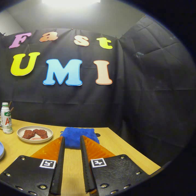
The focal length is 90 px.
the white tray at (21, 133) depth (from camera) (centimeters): 32
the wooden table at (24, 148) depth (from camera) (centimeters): 22
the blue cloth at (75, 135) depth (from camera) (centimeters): 37
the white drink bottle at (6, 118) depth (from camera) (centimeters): 26
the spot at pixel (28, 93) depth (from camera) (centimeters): 60
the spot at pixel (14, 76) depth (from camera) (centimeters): 54
